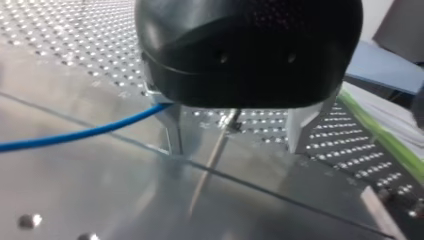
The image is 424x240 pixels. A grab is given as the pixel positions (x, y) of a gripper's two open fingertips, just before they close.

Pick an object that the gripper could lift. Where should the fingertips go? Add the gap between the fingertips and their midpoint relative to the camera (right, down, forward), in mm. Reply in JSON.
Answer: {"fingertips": [[109, 103], [165, 148]], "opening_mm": 52, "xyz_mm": [-46, -3, 177]}

